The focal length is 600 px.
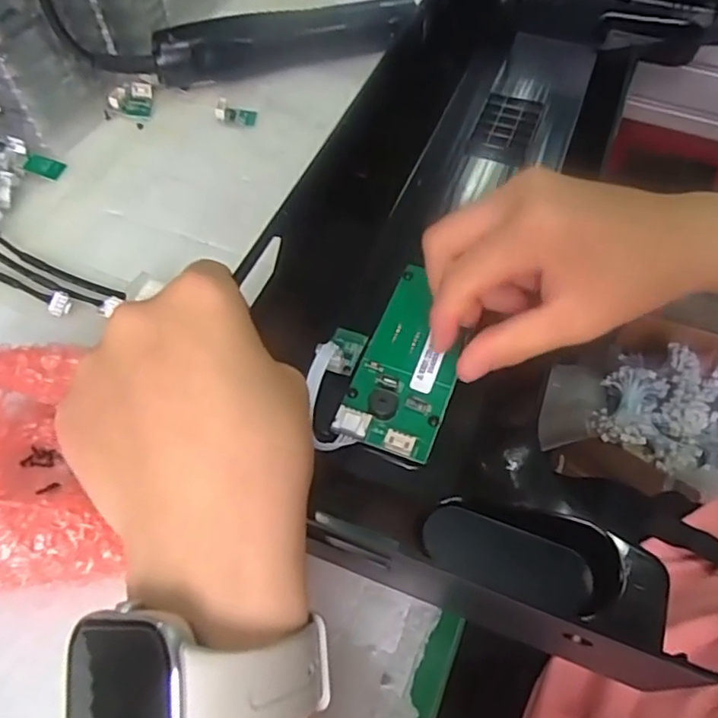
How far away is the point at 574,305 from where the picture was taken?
25.2 cm

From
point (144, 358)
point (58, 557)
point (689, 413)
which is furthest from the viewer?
point (689, 413)

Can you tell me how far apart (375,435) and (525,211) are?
0.12 m

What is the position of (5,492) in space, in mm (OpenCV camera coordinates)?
(-143, 54, 244)

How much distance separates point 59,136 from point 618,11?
0.43 m

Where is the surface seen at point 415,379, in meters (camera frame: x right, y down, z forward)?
(0.028, 0.010, 0.293)

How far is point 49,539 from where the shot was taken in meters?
0.22

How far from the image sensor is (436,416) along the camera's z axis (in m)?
0.28

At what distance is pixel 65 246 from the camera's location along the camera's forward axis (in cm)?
35.4

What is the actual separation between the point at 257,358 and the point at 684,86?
52.1 cm

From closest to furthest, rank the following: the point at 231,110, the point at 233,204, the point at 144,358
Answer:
the point at 144,358, the point at 233,204, the point at 231,110

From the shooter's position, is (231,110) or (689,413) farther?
(689,413)

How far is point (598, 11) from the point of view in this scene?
47.3cm

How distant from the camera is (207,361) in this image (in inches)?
6.99

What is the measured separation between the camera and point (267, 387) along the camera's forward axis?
7.26 inches

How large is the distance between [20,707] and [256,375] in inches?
6.39

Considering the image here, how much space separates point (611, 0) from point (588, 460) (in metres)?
0.62

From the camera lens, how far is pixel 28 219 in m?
0.36

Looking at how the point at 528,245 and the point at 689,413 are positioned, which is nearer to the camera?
the point at 528,245

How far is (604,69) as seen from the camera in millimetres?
474

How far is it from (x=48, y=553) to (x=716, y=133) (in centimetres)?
60.6

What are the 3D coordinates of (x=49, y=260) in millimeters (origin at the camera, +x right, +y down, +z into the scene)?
(-178, -57, 346)

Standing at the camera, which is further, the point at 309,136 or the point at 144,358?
the point at 309,136
